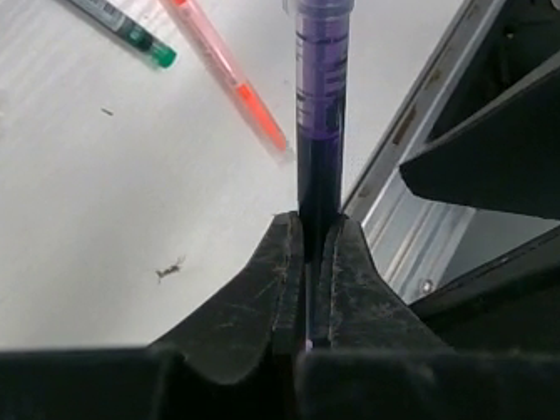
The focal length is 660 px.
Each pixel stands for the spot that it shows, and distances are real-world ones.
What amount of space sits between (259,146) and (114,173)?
8.0 centimetres

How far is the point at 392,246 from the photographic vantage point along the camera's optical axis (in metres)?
0.416

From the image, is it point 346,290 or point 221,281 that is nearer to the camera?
point 346,290

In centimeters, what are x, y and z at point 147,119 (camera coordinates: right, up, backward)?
(-5.9, 4.1, -29.8)

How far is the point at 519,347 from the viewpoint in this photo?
0.106 metres

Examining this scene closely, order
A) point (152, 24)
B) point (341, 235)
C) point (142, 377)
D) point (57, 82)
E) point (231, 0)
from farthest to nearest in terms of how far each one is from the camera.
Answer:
point (231, 0), point (152, 24), point (57, 82), point (341, 235), point (142, 377)

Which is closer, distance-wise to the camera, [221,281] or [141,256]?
[141,256]

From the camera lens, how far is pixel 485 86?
17.71 inches

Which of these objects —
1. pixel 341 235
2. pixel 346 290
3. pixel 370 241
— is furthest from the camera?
pixel 370 241

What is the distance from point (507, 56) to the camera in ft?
1.483

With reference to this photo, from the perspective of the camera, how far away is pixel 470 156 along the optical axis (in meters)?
0.189

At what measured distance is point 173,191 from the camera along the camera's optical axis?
0.311 metres

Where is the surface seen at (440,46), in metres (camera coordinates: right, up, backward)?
(0.108, 0.110, -0.427)

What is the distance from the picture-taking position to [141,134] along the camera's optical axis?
297 mm

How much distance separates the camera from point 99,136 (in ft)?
0.933

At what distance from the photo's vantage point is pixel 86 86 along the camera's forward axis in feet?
0.910

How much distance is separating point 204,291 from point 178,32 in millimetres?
125

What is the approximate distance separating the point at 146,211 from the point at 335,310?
223 mm

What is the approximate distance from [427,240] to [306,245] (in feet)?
1.079

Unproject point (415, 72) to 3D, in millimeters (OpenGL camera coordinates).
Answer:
(88, 89, -414)

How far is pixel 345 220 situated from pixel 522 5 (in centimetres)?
39.4

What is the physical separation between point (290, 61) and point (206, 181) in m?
0.080

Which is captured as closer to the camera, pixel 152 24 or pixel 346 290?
pixel 346 290
